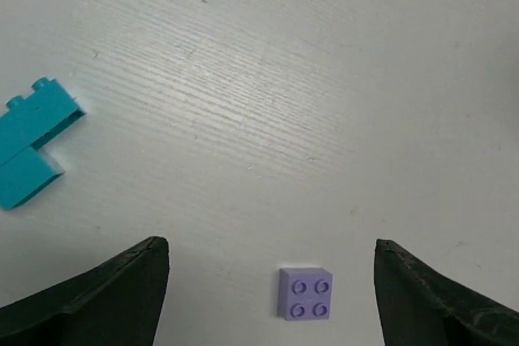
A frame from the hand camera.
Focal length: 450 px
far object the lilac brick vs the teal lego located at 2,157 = the lilac brick
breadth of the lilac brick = 3 cm
